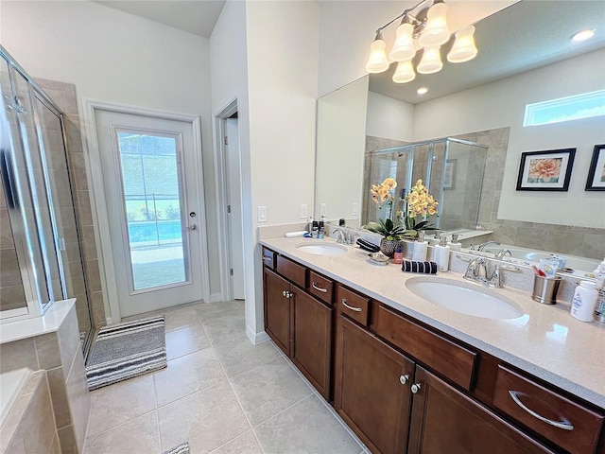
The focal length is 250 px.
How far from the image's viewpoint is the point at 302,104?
210 cm

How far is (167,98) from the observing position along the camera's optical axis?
2.43 meters

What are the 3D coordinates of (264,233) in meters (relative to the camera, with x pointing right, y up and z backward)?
(-0.31, -0.05, -2.04)

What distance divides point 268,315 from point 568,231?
1.85 m

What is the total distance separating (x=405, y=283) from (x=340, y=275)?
31 centimetres

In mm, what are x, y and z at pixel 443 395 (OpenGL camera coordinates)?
(491, -587, -865)

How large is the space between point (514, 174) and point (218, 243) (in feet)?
8.50

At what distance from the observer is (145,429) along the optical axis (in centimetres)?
140

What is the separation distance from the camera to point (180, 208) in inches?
105

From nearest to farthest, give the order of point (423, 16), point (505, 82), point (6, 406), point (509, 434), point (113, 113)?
point (509, 434)
point (6, 406)
point (505, 82)
point (423, 16)
point (113, 113)

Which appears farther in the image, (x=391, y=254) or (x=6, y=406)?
(x=391, y=254)

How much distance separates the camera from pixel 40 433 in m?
1.03

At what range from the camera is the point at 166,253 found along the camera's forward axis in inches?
105

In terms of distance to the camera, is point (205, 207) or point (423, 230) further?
point (205, 207)

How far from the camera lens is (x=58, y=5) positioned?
1.94 metres

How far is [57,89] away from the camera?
2012 millimetres

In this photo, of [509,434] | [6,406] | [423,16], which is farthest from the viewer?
[423,16]

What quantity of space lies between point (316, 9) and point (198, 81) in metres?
1.31

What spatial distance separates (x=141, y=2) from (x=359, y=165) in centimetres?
222

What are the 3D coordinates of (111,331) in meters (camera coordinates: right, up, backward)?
(-1.77, -0.97, -2.30)

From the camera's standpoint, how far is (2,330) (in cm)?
109

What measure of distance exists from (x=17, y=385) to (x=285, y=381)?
1.35 metres

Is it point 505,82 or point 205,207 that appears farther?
point 205,207
